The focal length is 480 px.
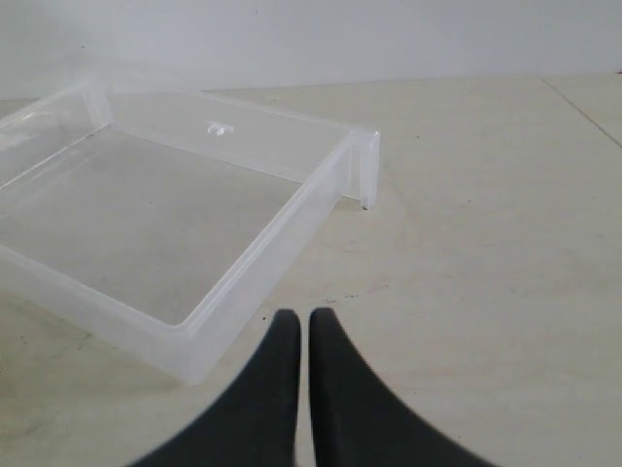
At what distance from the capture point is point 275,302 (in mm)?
349

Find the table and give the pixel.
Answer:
(583, 107)

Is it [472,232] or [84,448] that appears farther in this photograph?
[472,232]

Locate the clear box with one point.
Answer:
(292, 229)

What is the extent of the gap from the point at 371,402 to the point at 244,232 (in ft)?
1.122

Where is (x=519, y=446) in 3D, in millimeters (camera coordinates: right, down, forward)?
(115, 127, 264)

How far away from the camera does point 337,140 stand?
0.428 metres

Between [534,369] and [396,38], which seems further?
[396,38]

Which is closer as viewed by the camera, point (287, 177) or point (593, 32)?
point (287, 177)

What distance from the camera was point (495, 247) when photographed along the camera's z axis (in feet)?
1.286

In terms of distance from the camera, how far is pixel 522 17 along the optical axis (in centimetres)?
61.7

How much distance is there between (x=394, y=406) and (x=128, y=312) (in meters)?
0.217

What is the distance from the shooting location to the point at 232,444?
0.215ft

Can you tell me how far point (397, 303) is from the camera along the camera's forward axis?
1.138ft

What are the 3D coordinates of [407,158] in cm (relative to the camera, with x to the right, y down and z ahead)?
(10.4, -5.9, 50.5)

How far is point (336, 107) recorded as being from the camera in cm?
60.7

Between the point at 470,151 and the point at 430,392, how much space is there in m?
0.301

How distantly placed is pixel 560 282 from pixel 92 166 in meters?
0.444

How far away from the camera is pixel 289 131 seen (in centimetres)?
45.1
